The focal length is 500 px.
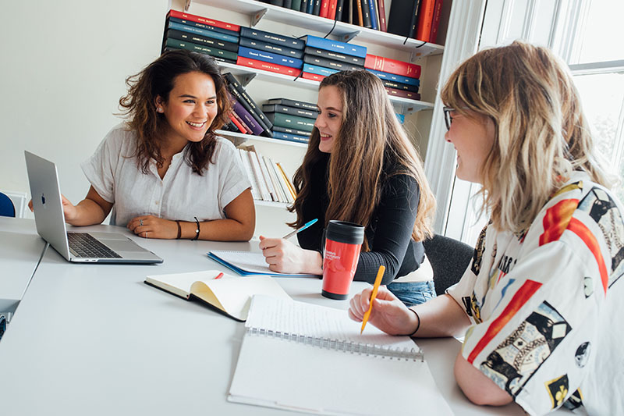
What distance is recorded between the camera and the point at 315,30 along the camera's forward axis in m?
2.71

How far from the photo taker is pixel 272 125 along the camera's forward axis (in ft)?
8.38

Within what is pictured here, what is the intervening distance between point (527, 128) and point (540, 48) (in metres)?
0.16

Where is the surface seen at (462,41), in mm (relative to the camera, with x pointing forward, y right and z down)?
(2578, 767, -848)

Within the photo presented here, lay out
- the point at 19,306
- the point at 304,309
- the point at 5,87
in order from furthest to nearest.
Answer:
the point at 5,87, the point at 304,309, the point at 19,306

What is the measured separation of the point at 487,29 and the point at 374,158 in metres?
1.39

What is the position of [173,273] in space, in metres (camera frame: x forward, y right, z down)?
(1.13, -0.31, 0.15)

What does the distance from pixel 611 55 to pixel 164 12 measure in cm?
194

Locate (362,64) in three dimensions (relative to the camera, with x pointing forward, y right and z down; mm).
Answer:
(2623, 261, -746)

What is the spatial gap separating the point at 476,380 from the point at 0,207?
6.24 ft

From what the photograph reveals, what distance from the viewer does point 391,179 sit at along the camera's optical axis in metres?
1.50

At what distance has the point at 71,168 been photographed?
2383 mm

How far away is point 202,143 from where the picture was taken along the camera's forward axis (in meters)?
1.83

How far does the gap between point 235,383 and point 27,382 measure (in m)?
0.24

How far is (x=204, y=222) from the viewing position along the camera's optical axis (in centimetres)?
163

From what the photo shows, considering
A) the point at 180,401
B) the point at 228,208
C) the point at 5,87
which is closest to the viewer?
the point at 180,401

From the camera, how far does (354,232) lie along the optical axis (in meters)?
1.07

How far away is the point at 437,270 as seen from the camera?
1.81 meters

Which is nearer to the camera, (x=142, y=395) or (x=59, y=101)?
(x=142, y=395)

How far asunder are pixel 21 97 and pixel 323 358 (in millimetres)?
2161

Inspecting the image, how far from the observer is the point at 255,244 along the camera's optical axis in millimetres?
1689

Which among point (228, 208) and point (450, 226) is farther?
point (450, 226)

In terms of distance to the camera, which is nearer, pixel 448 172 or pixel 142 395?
pixel 142 395
